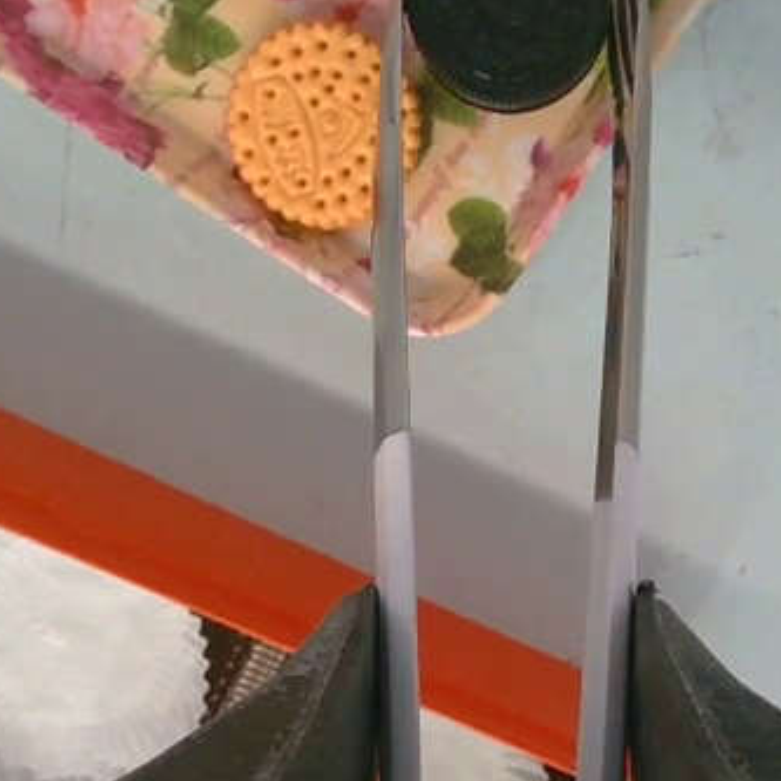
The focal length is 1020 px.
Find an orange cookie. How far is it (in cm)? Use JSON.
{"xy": [308, 80], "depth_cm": 24.2}
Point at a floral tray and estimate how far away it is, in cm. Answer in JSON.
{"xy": [106, 22], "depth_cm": 24.8}
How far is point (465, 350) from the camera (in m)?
0.276
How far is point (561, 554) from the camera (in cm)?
29.2
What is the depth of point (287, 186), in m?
0.249
